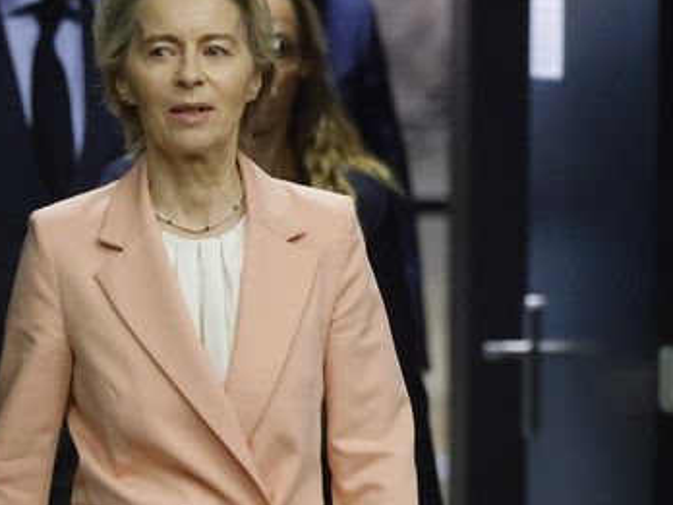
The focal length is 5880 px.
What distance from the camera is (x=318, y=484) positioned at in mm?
6887

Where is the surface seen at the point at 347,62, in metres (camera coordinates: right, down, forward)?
(0.02, -0.39, 12.20)

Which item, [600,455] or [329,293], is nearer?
[329,293]

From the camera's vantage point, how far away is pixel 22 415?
678 cm

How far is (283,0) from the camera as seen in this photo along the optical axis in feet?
28.1

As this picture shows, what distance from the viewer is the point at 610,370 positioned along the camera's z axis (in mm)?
10877

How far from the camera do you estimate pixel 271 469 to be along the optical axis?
22.1ft

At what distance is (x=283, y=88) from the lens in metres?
8.50

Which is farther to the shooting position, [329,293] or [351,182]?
[351,182]

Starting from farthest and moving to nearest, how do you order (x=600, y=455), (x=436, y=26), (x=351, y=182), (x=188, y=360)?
1. (x=436, y=26)
2. (x=600, y=455)
3. (x=351, y=182)
4. (x=188, y=360)

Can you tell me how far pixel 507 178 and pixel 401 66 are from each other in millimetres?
2066

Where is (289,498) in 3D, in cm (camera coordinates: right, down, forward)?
(-5, 28, 675)

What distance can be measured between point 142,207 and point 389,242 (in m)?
1.56

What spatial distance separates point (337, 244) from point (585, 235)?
4192 mm

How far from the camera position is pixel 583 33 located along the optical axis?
11.1 meters

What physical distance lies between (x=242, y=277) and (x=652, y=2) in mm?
3457

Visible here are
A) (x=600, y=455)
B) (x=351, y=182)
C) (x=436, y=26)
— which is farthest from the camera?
(x=436, y=26)

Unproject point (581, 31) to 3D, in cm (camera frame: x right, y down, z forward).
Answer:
(46, -42, 1112)

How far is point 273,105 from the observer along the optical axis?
8.45 meters

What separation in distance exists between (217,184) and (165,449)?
0.43 meters

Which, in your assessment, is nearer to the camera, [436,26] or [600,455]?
[600,455]

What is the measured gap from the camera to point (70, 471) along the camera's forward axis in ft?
30.7

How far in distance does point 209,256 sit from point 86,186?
3.44 meters
